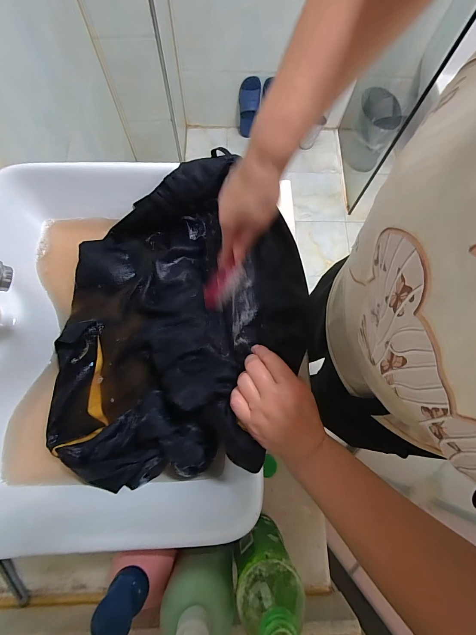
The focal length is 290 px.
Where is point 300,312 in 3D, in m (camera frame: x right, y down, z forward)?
(0.070, -0.005, 0.328)

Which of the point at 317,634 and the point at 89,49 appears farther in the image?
the point at 89,49

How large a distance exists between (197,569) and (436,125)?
412 millimetres

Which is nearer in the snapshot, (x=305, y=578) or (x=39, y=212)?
(x=305, y=578)

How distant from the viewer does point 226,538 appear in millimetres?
292

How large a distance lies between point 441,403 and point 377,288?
3.08 inches

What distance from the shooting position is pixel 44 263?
455 mm

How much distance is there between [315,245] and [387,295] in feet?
4.417

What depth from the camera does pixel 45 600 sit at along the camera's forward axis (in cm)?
37.1

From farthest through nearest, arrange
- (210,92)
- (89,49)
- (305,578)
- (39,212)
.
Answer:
(210,92) > (89,49) > (39,212) > (305,578)

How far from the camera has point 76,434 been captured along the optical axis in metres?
0.383

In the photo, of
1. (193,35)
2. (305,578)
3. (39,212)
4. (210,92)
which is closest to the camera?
(305,578)

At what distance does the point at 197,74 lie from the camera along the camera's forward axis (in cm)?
132.8

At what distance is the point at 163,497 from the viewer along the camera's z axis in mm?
343

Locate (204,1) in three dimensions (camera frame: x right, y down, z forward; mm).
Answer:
(-126, -1192, 1104)

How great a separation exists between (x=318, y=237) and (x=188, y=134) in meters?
0.869

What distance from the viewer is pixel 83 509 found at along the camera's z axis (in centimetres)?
33.1

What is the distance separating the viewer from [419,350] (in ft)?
0.503

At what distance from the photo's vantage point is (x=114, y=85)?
3.543ft

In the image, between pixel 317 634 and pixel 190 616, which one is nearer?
pixel 190 616

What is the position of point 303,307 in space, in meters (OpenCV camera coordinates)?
(0.076, -0.012, 0.335)

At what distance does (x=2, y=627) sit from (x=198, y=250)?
0.520 meters

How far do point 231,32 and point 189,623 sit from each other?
5.621ft
